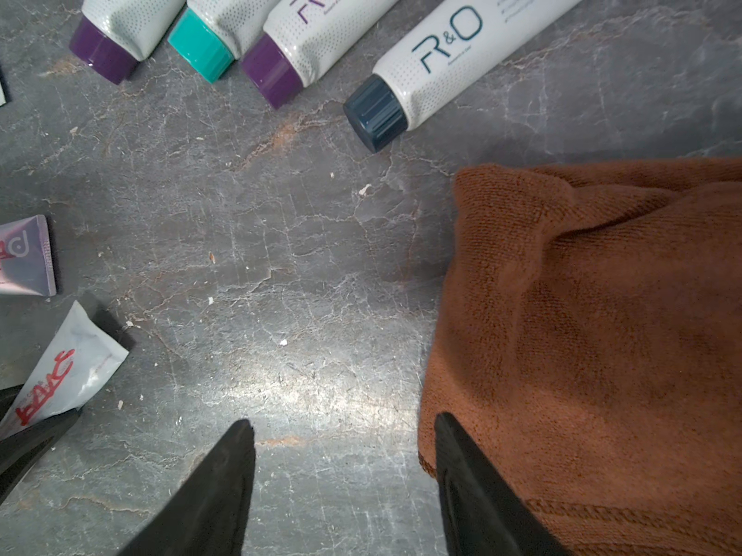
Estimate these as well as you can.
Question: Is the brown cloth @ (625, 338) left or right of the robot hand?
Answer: Right.

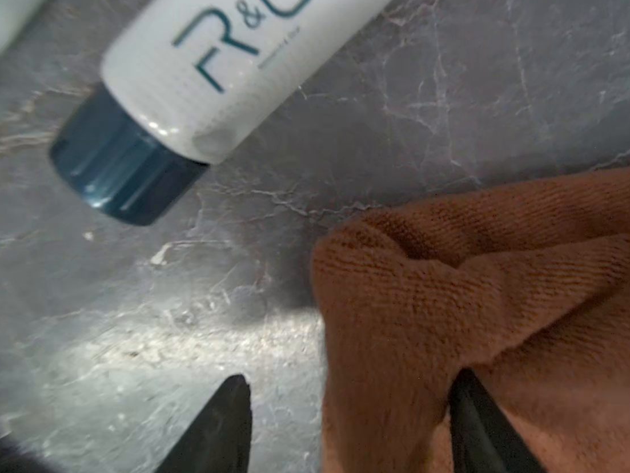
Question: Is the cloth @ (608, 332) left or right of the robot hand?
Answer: Right.

